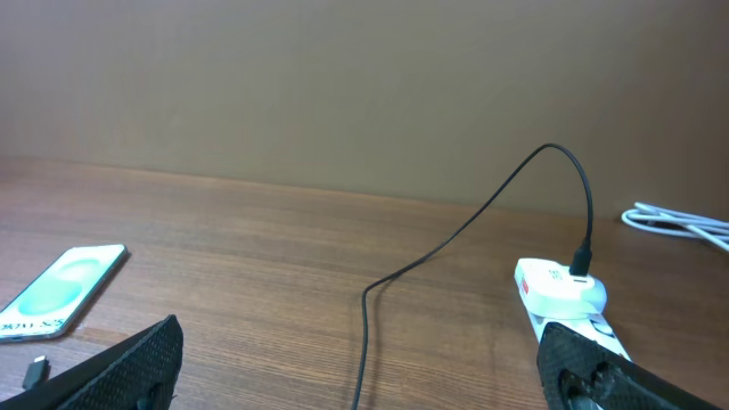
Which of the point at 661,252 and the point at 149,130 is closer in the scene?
the point at 661,252

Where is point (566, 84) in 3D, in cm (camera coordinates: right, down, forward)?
(29.2, -16.9, 51.9)

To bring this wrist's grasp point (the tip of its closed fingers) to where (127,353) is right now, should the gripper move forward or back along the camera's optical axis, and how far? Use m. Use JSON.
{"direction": "back", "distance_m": 0.022}

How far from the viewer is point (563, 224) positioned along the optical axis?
1.857 ft

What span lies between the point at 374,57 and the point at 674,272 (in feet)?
1.611

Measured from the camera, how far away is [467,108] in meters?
0.557

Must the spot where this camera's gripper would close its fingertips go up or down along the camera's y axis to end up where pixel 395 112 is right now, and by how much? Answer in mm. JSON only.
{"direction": "up", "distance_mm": 179}

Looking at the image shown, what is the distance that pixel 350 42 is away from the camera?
1.790 feet

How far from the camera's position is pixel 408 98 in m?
0.567

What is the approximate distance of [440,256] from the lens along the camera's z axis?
47.2 centimetres

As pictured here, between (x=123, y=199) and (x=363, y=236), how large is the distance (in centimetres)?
39.5

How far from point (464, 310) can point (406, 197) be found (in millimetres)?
280

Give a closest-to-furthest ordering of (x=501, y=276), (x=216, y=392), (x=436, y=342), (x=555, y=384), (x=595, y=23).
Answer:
(x=555, y=384), (x=216, y=392), (x=436, y=342), (x=501, y=276), (x=595, y=23)

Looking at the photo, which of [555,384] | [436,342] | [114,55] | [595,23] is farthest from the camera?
[114,55]

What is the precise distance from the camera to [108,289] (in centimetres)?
38.7

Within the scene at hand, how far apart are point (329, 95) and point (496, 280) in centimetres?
36.8

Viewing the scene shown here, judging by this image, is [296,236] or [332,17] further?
[332,17]

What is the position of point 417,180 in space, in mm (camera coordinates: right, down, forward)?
(95, -40, 622)

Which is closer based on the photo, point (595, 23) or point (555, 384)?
point (555, 384)

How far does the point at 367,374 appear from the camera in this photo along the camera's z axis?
30.5 cm

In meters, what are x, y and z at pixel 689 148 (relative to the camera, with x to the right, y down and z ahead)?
(0.474, -0.080, 0.527)

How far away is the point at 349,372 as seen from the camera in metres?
0.305

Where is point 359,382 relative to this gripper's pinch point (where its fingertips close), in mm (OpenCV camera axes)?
(-1, 109, 202)

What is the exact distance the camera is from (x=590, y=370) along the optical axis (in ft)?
0.242

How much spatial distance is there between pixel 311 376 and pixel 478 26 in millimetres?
482

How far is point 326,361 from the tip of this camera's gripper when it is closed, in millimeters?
244

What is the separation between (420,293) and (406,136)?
0.279 metres
